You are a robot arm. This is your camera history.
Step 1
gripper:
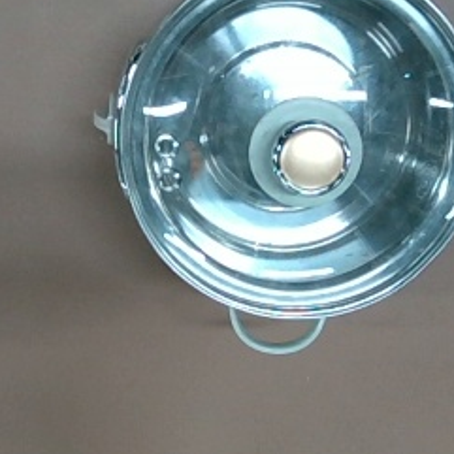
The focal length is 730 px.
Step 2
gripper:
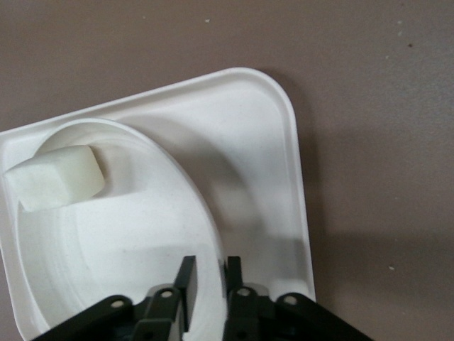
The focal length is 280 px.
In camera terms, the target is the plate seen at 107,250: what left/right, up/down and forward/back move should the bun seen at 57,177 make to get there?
1.3 cm right, then 6.0 cm down, then 4.6 cm forward
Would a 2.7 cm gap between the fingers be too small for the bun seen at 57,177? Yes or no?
Yes
